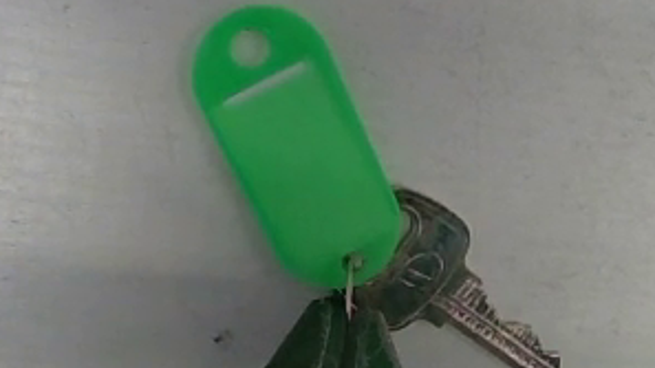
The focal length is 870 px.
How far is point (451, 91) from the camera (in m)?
0.14
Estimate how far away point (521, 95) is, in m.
0.15
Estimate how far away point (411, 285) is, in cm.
15.3
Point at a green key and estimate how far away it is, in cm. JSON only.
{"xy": [272, 93], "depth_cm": 13.4}
